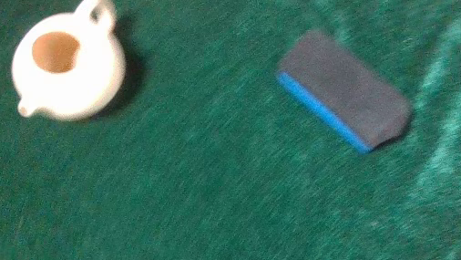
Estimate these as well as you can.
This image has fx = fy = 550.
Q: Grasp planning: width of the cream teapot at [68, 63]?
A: 93mm
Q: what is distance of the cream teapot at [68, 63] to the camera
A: 498mm
